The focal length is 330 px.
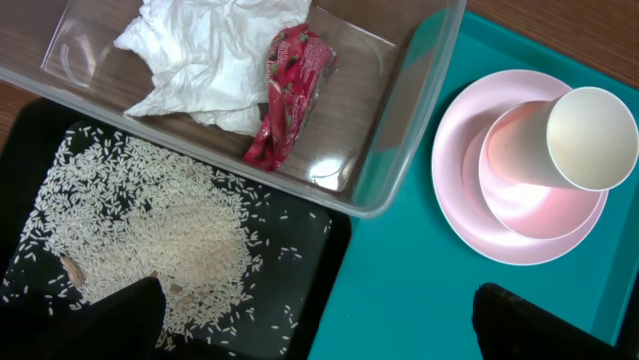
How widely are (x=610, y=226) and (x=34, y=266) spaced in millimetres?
555

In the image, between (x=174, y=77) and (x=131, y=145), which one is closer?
(x=174, y=77)

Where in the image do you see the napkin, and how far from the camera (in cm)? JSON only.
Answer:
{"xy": [210, 50], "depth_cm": 26.1}

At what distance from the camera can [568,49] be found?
1.135ft

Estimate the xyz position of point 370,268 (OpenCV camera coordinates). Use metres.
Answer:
(0.048, 0.083, 0.308)

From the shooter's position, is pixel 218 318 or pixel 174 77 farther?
pixel 218 318

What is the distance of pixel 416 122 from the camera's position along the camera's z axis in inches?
8.53

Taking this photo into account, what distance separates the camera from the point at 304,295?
0.301 metres

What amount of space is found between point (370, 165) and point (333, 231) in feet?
0.233

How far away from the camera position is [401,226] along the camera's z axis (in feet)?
1.025

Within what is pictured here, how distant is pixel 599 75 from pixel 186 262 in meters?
0.455

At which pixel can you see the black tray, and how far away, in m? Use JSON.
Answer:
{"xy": [318, 249], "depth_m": 0.304}

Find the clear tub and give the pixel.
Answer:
[399,150]

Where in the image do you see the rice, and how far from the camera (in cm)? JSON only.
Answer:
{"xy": [149, 240], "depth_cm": 28.3}

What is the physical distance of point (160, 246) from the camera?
284mm

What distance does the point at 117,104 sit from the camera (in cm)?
28.4

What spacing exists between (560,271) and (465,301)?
4.29 inches

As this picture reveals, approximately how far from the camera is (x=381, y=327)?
1.010 feet

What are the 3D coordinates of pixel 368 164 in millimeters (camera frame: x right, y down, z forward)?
(44, -15, 294)

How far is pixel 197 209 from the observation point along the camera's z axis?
28.9 cm

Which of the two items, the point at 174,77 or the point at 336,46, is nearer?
the point at 174,77
